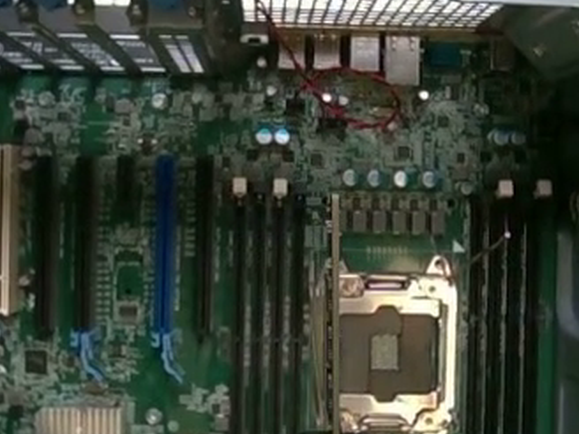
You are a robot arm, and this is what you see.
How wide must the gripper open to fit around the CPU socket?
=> 0.062 m
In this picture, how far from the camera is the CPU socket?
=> 0.367 m
